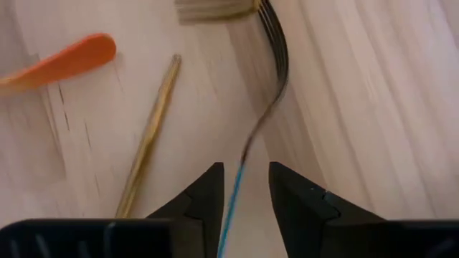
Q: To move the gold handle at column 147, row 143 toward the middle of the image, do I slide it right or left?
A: right
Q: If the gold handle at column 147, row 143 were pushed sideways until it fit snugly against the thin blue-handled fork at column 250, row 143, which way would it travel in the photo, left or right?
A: right
